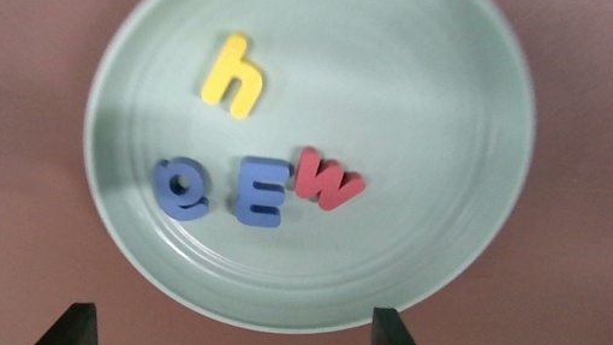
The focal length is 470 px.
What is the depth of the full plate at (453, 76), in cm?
20.4
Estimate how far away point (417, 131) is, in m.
0.226
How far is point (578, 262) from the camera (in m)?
0.274
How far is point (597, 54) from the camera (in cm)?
21.9
